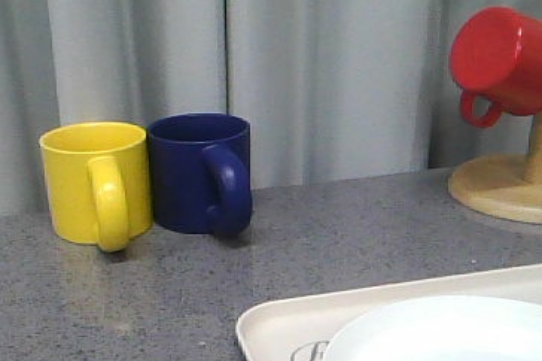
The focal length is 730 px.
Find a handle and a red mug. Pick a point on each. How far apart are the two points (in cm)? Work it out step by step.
Handle: at (230, 217), depth ≈ 58.0 cm
Red mug: at (514, 58), depth ≈ 54.0 cm
Gap in the image plane ≈ 23.6 cm
Depth gap = 58.0 - 54.0 = 4.0 cm
Total distance = sqrt(gap in the image plane^2 + depth gap^2) = sqrt(23.6^2 + 4.0^2) = 23.9 cm
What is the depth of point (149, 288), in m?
0.539
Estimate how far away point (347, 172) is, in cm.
72.6
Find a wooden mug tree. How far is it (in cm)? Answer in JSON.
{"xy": [536, 187], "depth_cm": 65.1}
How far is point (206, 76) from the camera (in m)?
0.651
